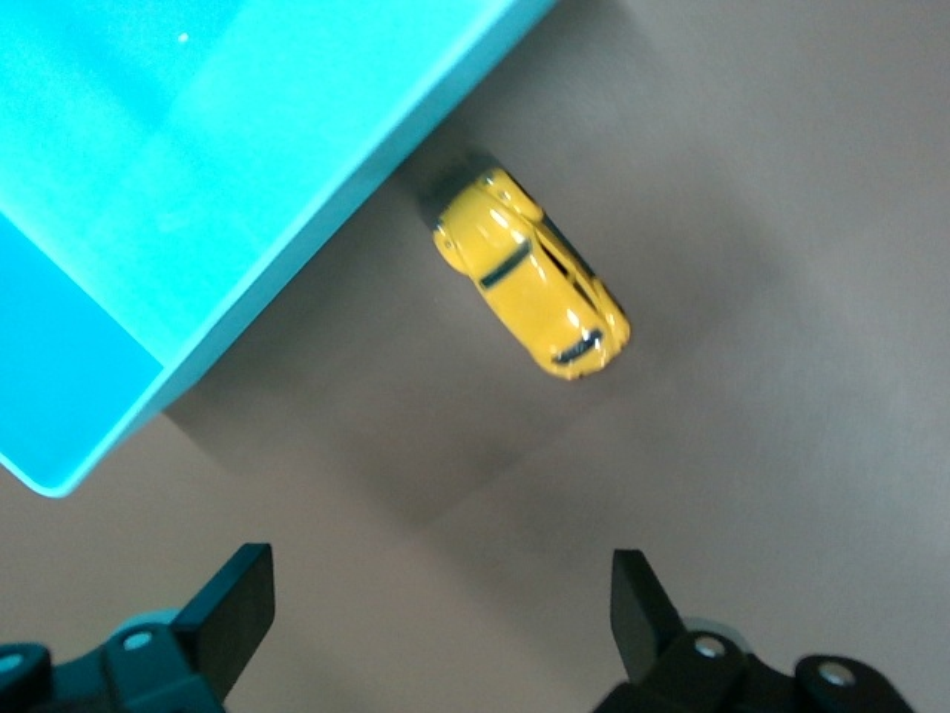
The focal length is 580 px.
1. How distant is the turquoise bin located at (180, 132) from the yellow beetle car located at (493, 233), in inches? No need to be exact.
7 in
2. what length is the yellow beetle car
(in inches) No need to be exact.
5 in
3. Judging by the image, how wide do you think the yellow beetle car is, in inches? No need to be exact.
2 in
